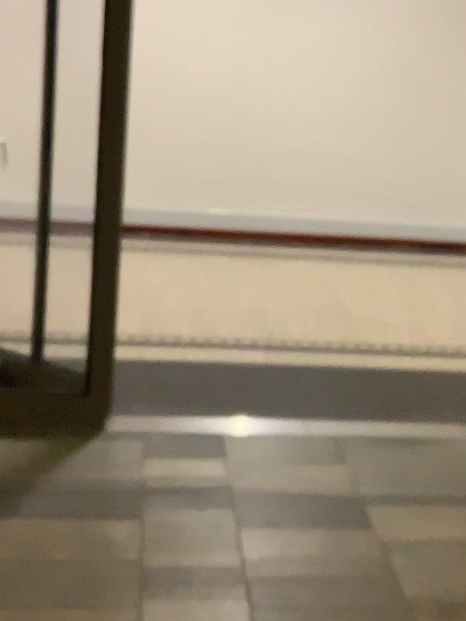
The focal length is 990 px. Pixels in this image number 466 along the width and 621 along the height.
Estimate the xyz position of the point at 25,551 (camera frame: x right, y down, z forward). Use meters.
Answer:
(-0.61, 0.70, 3.04)

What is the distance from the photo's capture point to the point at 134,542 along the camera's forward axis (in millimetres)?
3141

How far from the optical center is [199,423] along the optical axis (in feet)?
13.5

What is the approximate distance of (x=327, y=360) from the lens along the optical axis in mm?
4827

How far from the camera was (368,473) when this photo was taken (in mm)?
3734

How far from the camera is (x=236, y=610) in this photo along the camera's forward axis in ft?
9.21

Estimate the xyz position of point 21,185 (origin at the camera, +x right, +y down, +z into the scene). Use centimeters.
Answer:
(-85, -50, 400)

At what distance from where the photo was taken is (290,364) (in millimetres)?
4738

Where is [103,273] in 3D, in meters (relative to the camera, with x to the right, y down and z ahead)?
(-0.50, -0.15, 3.84)

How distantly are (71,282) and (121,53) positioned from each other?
1109 millimetres

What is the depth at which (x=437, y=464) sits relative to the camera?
3.85m

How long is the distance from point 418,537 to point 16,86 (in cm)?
224

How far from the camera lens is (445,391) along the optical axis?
4562mm

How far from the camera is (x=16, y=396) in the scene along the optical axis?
404cm
